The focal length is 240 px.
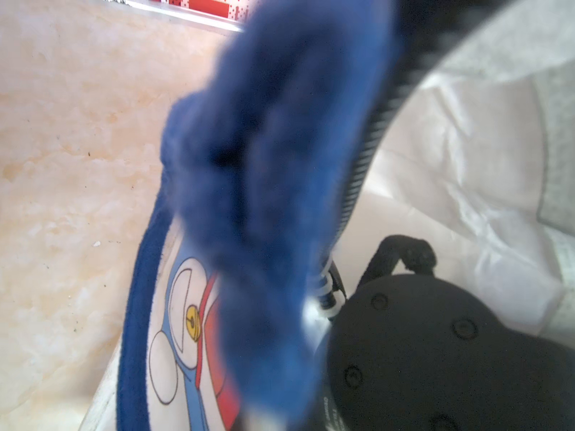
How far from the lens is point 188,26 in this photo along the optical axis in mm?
385

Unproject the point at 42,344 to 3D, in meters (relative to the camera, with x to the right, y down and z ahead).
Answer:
(-0.242, 0.120, 0.227)

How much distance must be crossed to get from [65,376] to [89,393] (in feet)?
0.093

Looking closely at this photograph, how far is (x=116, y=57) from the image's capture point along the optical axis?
32.3 cm

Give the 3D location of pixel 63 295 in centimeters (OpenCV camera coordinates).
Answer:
(-23.5, 7.9, 24.1)

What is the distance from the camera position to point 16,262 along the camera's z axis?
0.231 m

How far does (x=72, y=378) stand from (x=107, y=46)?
38.5 cm

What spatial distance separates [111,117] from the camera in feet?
0.987

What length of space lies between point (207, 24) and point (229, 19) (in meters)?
0.054

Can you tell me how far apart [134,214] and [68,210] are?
0.214 feet

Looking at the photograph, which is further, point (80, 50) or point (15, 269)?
point (80, 50)

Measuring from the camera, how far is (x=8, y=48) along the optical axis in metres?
0.270

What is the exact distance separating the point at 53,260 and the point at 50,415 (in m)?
0.138

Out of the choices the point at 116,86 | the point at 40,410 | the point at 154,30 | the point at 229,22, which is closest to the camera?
the point at 40,410

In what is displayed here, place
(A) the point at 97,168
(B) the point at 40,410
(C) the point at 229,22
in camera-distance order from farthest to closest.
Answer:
(C) the point at 229,22
(A) the point at 97,168
(B) the point at 40,410

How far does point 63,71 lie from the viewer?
0.289m

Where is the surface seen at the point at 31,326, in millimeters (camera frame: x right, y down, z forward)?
(-253, 103, 226)

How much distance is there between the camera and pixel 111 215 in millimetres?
276

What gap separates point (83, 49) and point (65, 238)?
0.787ft

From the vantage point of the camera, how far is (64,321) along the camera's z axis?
237 mm

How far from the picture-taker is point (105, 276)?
0.261m

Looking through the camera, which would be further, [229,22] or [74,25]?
[229,22]

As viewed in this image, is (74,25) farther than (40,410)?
Yes
